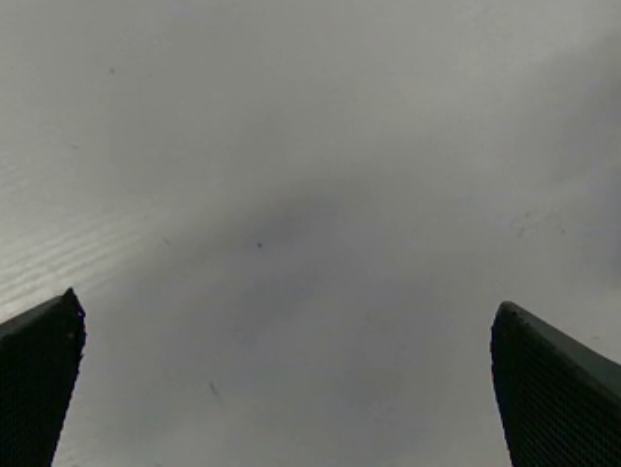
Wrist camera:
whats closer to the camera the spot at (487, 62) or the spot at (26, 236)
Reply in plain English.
Looking at the spot at (487, 62) and the spot at (26, 236), what sits nearer the lens is the spot at (26, 236).
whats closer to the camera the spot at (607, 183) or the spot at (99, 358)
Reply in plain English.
Looking at the spot at (607, 183) and the spot at (99, 358), what sits nearer the lens is the spot at (99, 358).
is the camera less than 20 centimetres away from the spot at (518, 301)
No.
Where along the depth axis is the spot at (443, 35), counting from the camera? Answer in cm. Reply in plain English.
The camera sees the spot at (443, 35) at a depth of 34.1 centimetres.
